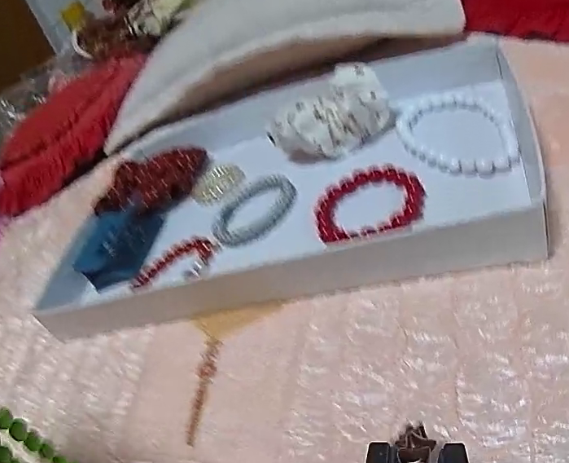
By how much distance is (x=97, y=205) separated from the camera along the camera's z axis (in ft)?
1.337

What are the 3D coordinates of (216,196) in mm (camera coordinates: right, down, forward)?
(-51, -27, 378)

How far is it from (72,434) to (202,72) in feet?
1.244

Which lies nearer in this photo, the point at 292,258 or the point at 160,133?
the point at 292,258

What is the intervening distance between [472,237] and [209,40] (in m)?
0.413

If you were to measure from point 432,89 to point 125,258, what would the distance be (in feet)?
0.858

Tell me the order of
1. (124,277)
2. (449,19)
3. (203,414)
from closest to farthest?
(203,414) < (124,277) < (449,19)

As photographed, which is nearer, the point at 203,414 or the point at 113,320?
the point at 203,414

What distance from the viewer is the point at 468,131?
310 mm

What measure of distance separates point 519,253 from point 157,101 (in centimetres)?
46.0

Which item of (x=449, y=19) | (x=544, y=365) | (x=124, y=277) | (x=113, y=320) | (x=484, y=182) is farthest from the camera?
(x=449, y=19)

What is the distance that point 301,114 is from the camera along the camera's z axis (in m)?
0.338

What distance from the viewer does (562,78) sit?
1.067ft

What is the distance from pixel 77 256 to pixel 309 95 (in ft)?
0.739

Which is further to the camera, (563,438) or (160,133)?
(160,133)

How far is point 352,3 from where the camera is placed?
1.441ft

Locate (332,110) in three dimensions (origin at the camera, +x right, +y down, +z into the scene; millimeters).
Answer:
(30, -83, 335)

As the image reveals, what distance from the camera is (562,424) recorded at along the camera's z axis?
14.7 cm

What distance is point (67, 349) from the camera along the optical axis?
1.098 feet

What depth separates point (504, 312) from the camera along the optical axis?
196 millimetres

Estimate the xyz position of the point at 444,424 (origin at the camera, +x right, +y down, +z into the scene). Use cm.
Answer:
(5.8, 7.1, 17.0)

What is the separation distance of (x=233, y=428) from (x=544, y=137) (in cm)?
24.3

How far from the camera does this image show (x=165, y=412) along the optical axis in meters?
0.243
